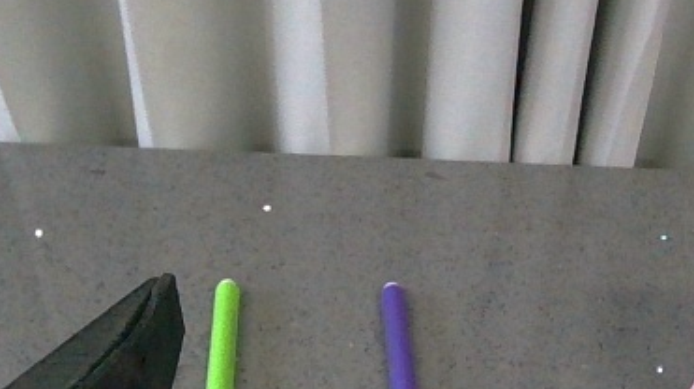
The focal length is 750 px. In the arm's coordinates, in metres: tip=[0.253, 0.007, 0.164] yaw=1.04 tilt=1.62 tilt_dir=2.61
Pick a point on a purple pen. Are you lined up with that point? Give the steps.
Purple pen: at (403, 371)
Where the gripper would land, going straight down: below the picture
Gap right in the picture: about -0.003 m
Gap up in the picture: about 0.251 m
Picture right, in the arm's axes = (cos(yaw), sin(yaw)) = (cos(1.04), sin(1.04)) = (0.506, 0.862)
Picture up, in the arm's axes = (-sin(yaw), cos(yaw)) = (-0.862, 0.506)
Move = gap right * picture right + gap up * picture up = -0.003 * (0.506, 0.862) + 0.251 * (-0.862, 0.506) = (-0.218, 0.124) m
Goal = tip + move = (0.253, 0.007) + (-0.218, 0.124) = (0.035, 0.131) m
Length of the move = sqrt((-0.218)^2 + 0.124^2) = 0.251 m
Lined up (within 0.02 m)? 0.251 >= 0.02, so no
